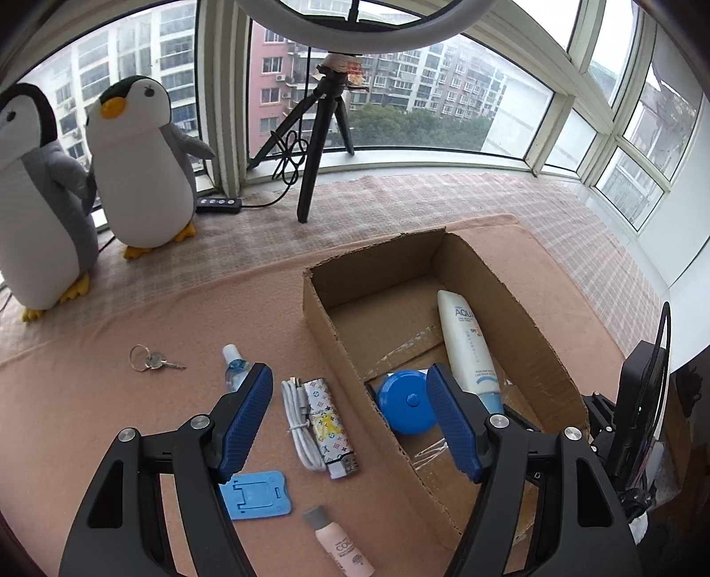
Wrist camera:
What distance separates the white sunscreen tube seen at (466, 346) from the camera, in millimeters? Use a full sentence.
The white sunscreen tube seen at (466, 346) is at a depth of 217 mm.
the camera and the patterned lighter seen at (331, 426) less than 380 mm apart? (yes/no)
Yes.
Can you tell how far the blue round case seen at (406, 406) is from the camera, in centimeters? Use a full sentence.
The blue round case seen at (406, 406) is at a depth of 17.5 cm.
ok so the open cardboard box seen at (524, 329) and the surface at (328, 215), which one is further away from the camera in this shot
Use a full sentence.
Checking the open cardboard box seen at (524, 329) against the surface at (328, 215), the farther from the camera turns out to be the surface at (328, 215).
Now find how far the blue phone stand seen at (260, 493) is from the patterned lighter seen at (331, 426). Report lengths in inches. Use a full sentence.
The patterned lighter seen at (331, 426) and the blue phone stand seen at (260, 493) are 3.0 in apart.
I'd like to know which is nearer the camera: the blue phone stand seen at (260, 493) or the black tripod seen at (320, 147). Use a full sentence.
Of the blue phone stand seen at (260, 493) and the black tripod seen at (320, 147), the one in front from the camera's view is the blue phone stand.
